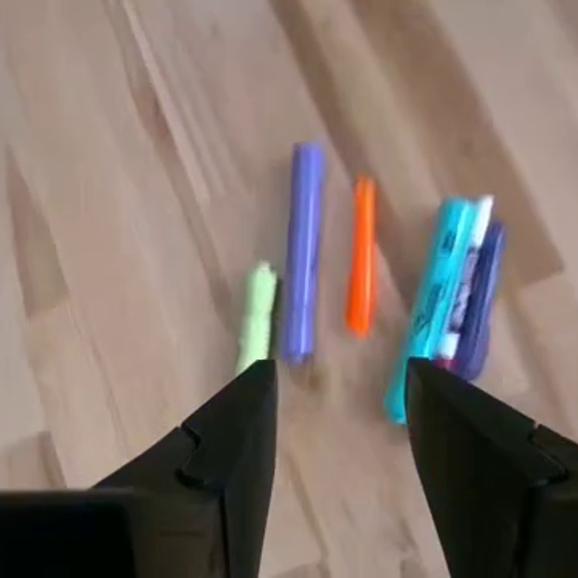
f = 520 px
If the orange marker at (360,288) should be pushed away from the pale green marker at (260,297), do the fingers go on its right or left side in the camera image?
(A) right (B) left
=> B
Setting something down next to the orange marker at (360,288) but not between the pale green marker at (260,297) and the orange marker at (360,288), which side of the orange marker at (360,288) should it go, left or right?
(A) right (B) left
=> A
